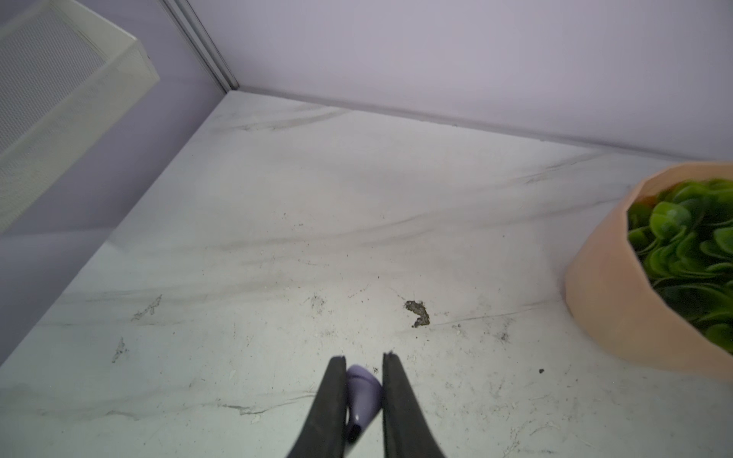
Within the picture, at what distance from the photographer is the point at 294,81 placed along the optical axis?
52.1cm

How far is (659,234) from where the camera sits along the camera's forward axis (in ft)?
0.626

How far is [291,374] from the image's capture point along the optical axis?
0.948ft

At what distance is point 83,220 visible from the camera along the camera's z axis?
43.2 centimetres

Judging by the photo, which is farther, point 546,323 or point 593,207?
point 593,207

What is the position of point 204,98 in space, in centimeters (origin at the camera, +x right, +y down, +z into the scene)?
(-34.8, -25.5, 56.9)

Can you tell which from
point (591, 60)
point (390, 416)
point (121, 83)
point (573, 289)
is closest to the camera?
point (390, 416)

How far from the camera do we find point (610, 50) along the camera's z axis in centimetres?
27.6

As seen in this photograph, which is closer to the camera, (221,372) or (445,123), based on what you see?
(221,372)

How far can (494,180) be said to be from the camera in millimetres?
349

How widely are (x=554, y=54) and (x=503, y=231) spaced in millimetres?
201

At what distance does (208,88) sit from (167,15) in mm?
126

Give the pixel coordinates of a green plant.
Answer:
(691,248)

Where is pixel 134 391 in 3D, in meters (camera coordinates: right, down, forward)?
(-0.279, 0.196, 0.315)

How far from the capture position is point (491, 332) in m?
0.270

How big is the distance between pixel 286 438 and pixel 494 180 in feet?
1.232

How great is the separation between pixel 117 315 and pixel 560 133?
0.685 metres

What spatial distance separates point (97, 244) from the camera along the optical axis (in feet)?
1.489
